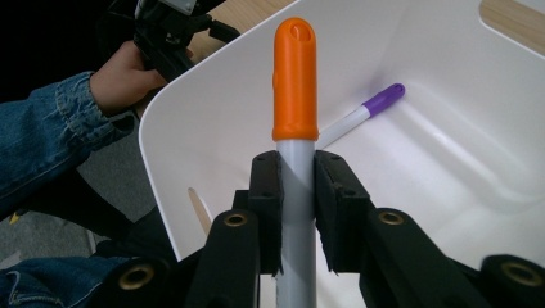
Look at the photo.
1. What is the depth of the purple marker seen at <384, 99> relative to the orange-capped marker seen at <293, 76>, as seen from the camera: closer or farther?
Farther.
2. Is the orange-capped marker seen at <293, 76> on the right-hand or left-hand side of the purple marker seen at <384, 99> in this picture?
Left.
